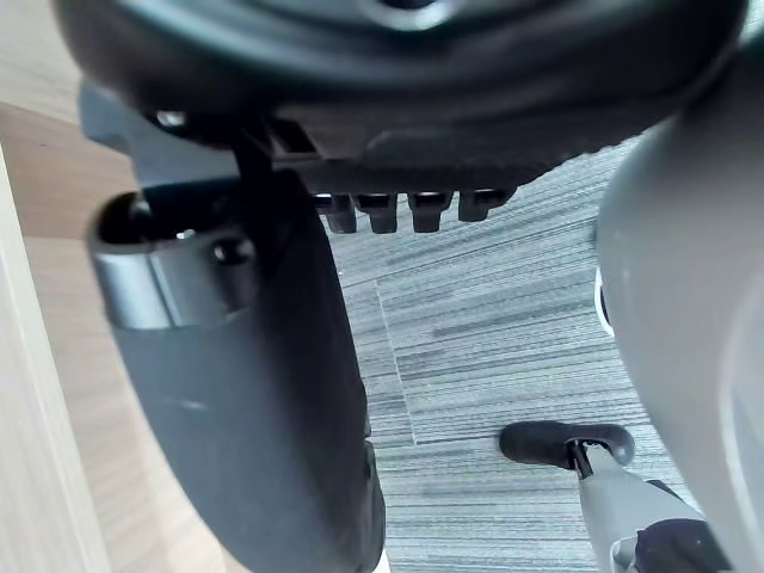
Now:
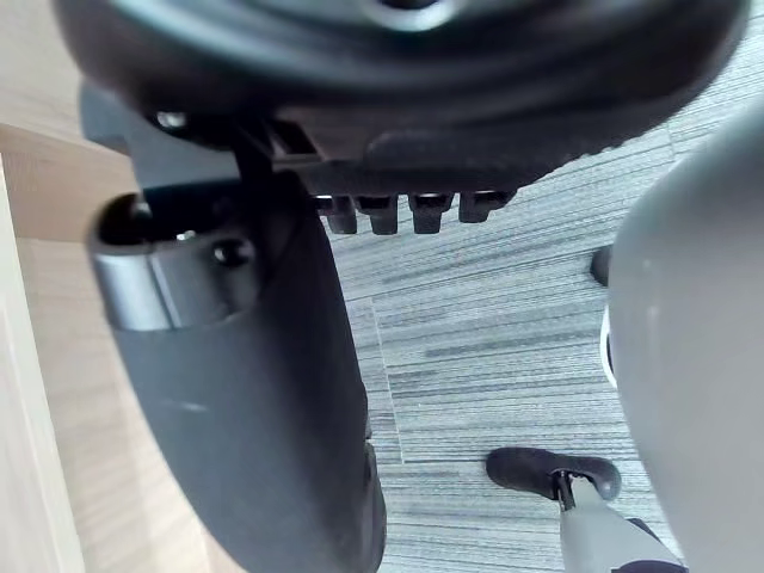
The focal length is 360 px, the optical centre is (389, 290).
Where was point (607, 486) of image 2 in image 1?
[621, 451]
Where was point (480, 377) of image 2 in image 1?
[489, 353]
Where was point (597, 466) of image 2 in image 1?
[610, 432]
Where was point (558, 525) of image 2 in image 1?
[574, 495]
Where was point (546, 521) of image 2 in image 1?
[561, 491]
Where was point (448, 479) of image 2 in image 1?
[461, 457]
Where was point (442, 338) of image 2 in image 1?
[449, 316]
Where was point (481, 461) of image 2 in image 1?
[494, 437]
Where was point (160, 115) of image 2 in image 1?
on the gripper
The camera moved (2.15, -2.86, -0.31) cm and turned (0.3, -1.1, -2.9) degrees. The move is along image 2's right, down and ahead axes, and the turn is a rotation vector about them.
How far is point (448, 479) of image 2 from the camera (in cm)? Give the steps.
In image 1: (461, 457)
Lens distortion: small
Corrected for the turn = (461, 457) rotated by (-0.3, 1.1, 2.9) degrees = (460, 464)
Disparity in y = 464 - 479 = -15 px
Pixels from centre = 464 - 290 = 174 px
Depth = (focal length * move down - pixels from centre * move ahead) / disparity = (360 * (-2.86) - 174 * (-0.31)) / (-15) = (-1029.6 - (-53.94)) / (-15) = -975.66 / (-15) = 65.0 cm
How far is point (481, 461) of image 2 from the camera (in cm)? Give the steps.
In image 1: (494, 437)
Lens distortion: small
Corrected for the turn = (494, 437) rotated by (-0.3, 1.1, 2.9) degrees = (494, 445)
Disparity in y = 445 - 461 = -16 px
Pixels from centre = 445 - 290 = 155 px
Depth = (focal length * move down - pixels from centre * move ahead) / disparity = (360 * (-2.86) - 155 * (-0.31)) / (-16) = (-1029.6 - (-48.05)) / (-16) = -981.55 / (-16) = 61.3 cm
